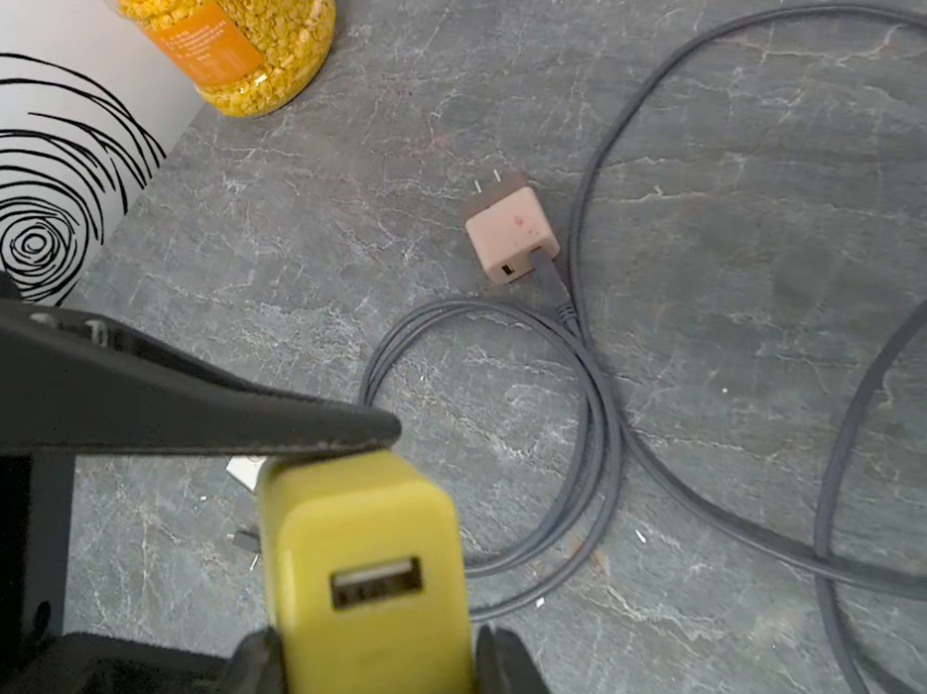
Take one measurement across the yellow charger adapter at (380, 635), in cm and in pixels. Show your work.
Actual span: about 2.4 cm
Edges: (283, 648), (469, 624)
Apparent span = sqrt((469 - 283)^2 + (648 - 624)^2) = 188 px
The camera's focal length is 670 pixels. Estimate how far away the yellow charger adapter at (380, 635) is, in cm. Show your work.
Depth = focal length * actual span / apparent span = 670 * 2.4 / 188 = 8.6 cm
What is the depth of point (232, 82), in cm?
52.1
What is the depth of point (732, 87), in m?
0.357
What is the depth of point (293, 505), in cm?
9.0
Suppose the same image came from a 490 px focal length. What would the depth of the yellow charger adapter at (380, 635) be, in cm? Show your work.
Depth = focal length * actual span / apparent span = 490 * 2.4 / 188 = 6.3 cm
